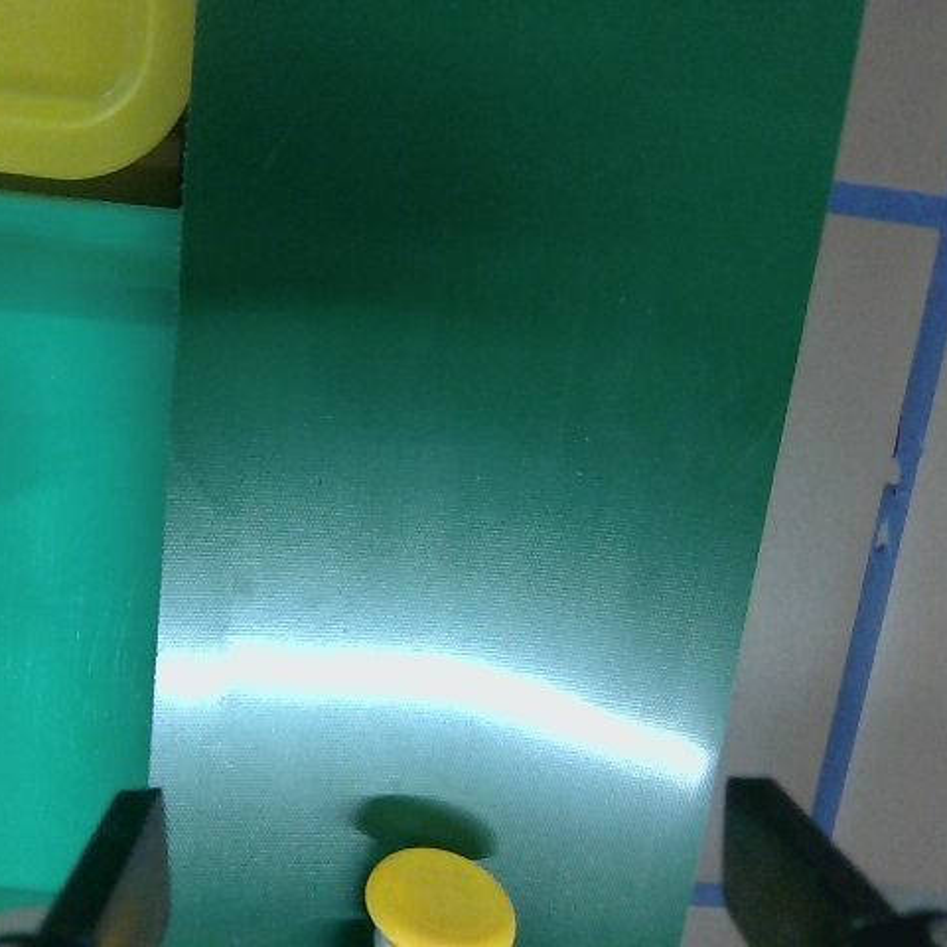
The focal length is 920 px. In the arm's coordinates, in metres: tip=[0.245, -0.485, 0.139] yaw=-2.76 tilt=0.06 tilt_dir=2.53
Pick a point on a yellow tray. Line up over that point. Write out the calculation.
Yellow tray: at (22, 87)
Where the gripper would land: (409, 655)
Gap right in the image ≈ -0.105 m
Gap up in the image ≈ 0.153 m
Image right, in the arm's axes = (cos(yaw), sin(yaw)) = (cos(-2.76), sin(-2.76)) = (-0.928, -0.372)
Image up, in the arm's axes = (-sin(yaw), cos(yaw)) = (0.372, -0.928)
Move = gap right × image right + gap up × image up = -0.105 × (-0.928, -0.372) + 0.153 × (0.372, -0.928) = (0.154, -0.103) m
New position = tip + move = (0.245, -0.485) + (0.154, -0.103) = (0.399, -0.588) m
Length of the move = √(0.154² + (-0.103)²) = 0.185 m
Lined up before moving (within 0.02 m)? 0.185 ≥ 0.02, so no
